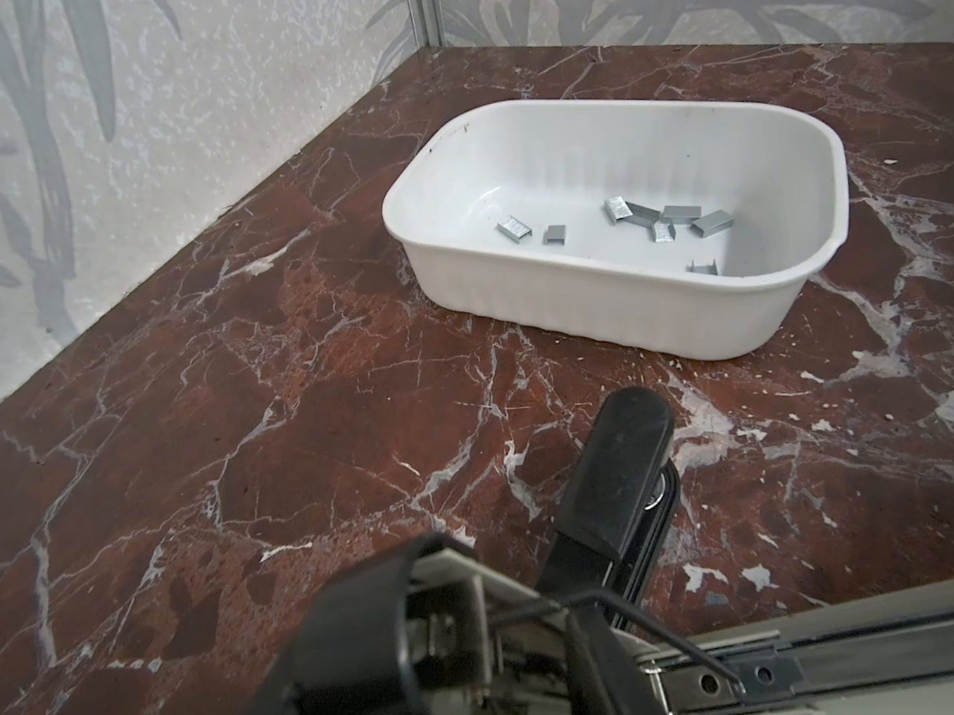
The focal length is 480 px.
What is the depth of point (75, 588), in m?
0.25
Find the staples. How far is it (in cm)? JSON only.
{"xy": [681, 212], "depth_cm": 33.0}
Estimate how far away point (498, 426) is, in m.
0.26
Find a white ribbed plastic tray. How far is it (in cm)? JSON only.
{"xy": [584, 304], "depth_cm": 25.6}
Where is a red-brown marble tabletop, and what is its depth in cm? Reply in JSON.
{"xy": [217, 413], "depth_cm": 30.7}
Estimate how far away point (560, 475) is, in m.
0.24
